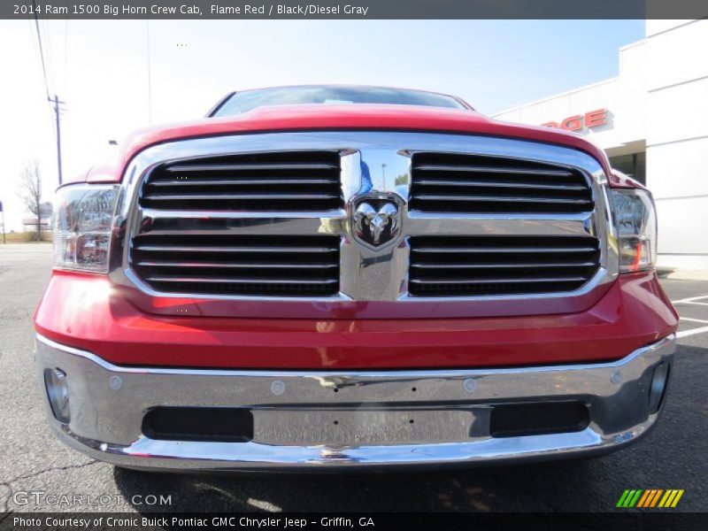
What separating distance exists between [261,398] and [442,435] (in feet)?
1.81

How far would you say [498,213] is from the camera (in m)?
1.60

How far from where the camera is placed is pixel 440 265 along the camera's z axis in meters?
1.54

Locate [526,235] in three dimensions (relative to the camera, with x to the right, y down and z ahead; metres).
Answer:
(0.58, -0.10, 1.61)

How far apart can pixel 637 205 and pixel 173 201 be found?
1.66m

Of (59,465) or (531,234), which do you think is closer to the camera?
(531,234)

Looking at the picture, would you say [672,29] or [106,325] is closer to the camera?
[106,325]

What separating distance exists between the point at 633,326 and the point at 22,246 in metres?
42.3

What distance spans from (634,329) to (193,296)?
4.66ft

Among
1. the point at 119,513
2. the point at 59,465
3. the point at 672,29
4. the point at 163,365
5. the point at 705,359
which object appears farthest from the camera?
the point at 672,29

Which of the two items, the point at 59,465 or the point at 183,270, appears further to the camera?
the point at 59,465

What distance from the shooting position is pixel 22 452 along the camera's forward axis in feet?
7.64

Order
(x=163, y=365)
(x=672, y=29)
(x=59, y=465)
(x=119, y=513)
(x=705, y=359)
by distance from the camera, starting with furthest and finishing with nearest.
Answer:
(x=672, y=29), (x=705, y=359), (x=59, y=465), (x=119, y=513), (x=163, y=365)

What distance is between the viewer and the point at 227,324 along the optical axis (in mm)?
1445

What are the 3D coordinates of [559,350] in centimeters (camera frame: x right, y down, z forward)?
(64, 26, 146)

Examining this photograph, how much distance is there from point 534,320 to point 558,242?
310 mm

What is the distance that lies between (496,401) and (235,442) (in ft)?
2.58

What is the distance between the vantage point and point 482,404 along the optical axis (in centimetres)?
143

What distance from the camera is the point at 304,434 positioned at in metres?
1.39

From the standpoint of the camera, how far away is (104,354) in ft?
4.63

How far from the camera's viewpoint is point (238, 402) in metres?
1.38

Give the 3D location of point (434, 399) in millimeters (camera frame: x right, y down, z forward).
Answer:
(238, 398, 1408)

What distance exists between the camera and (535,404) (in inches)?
57.8
